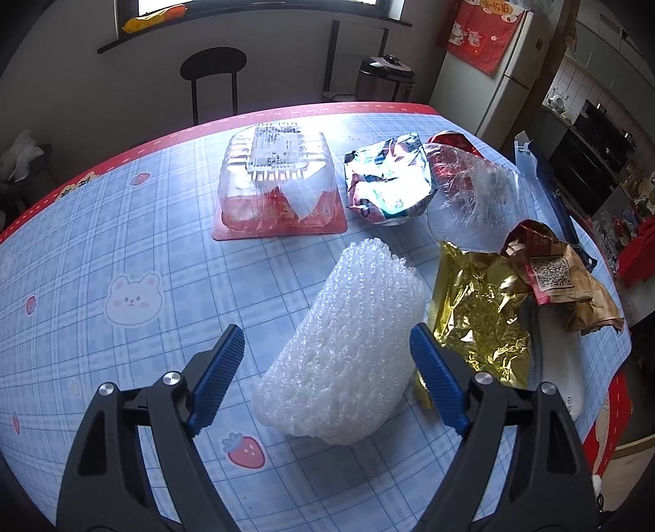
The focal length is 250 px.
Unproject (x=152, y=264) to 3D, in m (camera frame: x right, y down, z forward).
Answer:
(-0.152, 0.002, 0.182)

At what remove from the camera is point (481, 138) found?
1244 millimetres

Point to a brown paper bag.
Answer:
(573, 295)

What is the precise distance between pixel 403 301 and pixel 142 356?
18.5 centimetres

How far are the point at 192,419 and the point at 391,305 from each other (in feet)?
0.34

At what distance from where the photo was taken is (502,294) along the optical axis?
18.2 centimetres

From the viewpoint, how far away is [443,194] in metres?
0.21

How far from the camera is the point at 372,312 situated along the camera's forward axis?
0.12 metres

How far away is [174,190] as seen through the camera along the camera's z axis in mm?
230

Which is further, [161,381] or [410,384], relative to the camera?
[410,384]

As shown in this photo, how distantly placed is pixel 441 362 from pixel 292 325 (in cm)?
11.5

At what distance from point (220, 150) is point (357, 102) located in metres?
0.28

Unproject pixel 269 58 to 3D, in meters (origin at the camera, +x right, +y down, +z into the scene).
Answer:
(-0.264, -0.928, 0.846)

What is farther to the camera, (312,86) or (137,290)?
(312,86)

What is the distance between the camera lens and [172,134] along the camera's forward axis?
0.29 meters

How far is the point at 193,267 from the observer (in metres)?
0.19

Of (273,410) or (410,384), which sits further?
(410,384)

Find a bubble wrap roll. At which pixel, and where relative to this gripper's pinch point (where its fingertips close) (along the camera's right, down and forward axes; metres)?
(348, 352), offset (0.009, 0.005, -0.024)

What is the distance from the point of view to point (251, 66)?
84.1 cm
